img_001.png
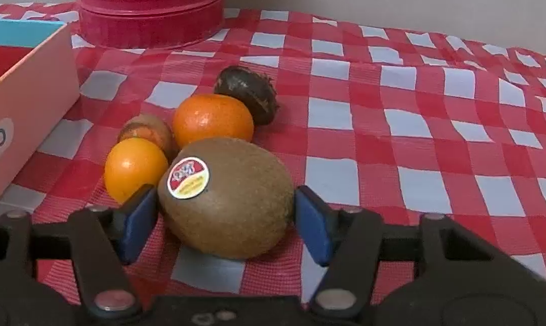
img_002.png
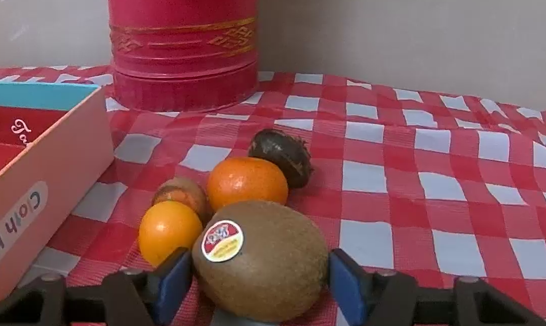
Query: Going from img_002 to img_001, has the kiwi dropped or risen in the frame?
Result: risen
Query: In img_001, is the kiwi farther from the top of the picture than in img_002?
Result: no
